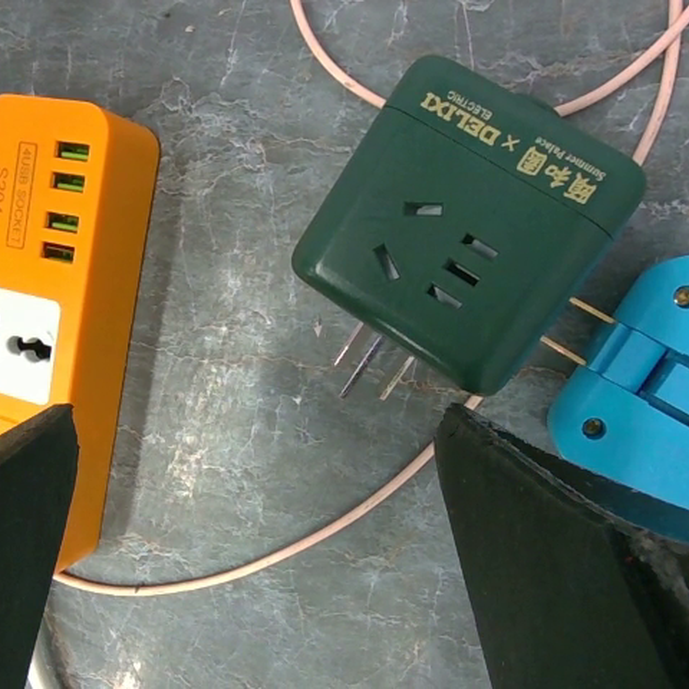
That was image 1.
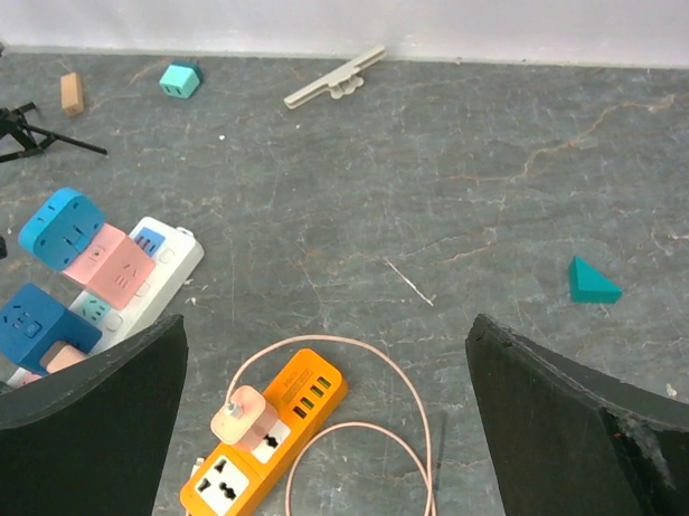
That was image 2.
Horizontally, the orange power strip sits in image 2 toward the left.
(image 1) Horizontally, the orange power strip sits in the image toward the left.
